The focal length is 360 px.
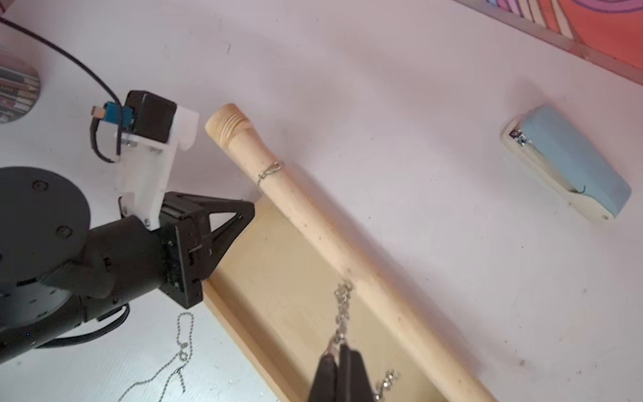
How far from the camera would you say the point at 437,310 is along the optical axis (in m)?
0.426

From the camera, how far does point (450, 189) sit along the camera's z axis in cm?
44.8

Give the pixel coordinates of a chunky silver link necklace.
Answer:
[341, 311]

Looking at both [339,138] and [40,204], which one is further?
[339,138]

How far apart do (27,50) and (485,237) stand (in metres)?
0.644

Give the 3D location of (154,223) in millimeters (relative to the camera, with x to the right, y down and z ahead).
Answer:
(-125, 14, 286)

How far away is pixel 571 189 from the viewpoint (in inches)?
16.69

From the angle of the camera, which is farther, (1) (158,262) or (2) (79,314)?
(1) (158,262)

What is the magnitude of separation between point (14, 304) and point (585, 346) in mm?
513

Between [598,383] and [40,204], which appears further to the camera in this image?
[598,383]

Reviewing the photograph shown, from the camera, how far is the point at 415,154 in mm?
457

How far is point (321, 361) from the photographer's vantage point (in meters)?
0.093

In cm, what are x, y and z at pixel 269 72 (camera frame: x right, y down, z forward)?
(-7.0, -16.2, 48.4)

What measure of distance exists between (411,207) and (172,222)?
10.99 inches

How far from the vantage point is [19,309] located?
0.642 feet

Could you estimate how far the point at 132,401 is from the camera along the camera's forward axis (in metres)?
0.430

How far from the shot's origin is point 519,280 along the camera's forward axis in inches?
16.84

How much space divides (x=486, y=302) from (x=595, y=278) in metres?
0.137
